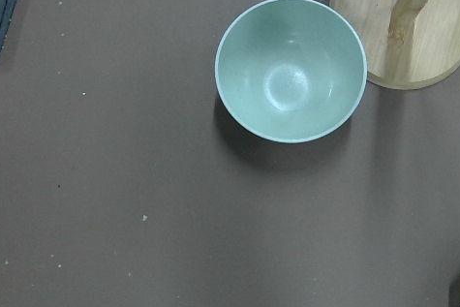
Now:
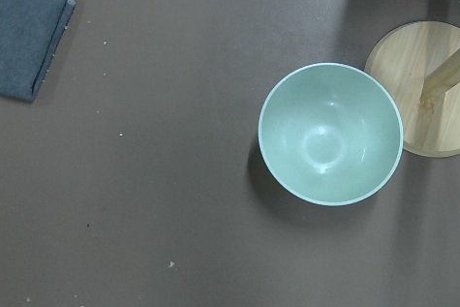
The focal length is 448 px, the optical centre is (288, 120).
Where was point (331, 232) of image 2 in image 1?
[304, 174]
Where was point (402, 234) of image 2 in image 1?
[378, 170]
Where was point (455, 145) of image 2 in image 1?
[428, 75]
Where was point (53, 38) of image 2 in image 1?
[8, 2]
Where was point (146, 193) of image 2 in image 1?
[114, 149]
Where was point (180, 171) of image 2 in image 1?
[146, 125]
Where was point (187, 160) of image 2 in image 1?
[152, 113]
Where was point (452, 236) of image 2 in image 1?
[431, 168]
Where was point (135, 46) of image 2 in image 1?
[91, 4]
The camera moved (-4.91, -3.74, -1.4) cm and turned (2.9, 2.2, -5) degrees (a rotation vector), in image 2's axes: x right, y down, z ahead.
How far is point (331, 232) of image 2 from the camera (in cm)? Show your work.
In image 1: (304, 174)
Lens distortion: small
Corrected for the turn = (304, 174) rotated by (-2.9, -2.2, 5) degrees = (281, 198)
Shift in x = 281 − 331 = -50 px
Pixels from centre = 281 − 288 = -7 px
Depth = (focal length × move right − pixels from centre × move ahead) / shift = (448 × (-4.91) − (-7) × (-1.4)) / (-50) = (-2199.68 − 9.8) / (-50) = -2209.48 / (-50) = 44.2 cm
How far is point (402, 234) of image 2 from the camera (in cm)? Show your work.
In image 1: (378, 170)
Lens distortion: small
Corrected for the turn = (378, 170) rotated by (-2.9, -2.2, 5) degrees = (355, 200)
Shift in x = 355 − 402 = -47 px
Pixels from centre = 355 − 288 = 67 px
Depth = (focal length × move right − pixels from centre × move ahead) / shift = (448 × (-4.91) − 67 × (-1.4)) / (-47) = (-2199.68 − (-93.8)) / (-47) = -2105.88 / (-47) = 44.8 cm
